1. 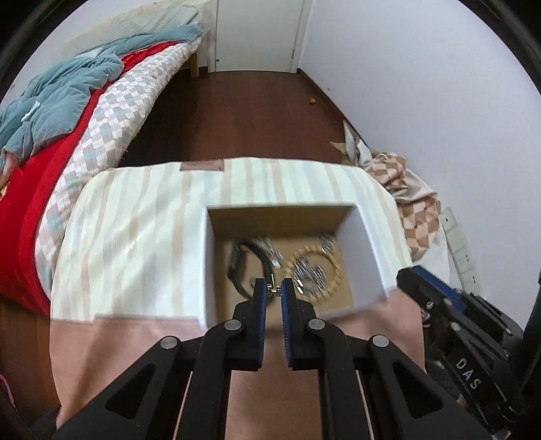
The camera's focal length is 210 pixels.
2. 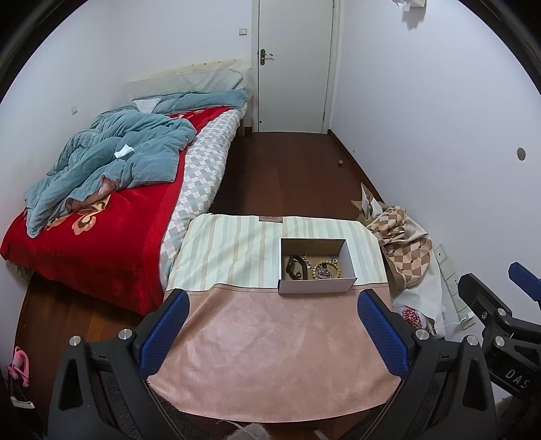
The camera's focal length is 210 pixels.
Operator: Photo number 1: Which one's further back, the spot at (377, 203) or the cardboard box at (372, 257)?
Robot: the spot at (377, 203)
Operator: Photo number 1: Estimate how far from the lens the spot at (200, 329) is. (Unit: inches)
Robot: approximately 8.0 inches
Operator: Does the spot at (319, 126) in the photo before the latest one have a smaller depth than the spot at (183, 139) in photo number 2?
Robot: no
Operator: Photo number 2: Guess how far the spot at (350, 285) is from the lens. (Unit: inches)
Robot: approximately 17.9 inches
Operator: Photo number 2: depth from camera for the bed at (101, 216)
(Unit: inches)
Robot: approximately 22.5 inches
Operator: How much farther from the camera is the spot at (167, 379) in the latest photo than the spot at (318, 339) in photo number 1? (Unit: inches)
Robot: 9.7 inches
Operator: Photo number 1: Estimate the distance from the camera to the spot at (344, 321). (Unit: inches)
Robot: approximately 9.0 inches
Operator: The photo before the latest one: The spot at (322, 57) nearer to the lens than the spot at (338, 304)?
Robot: no
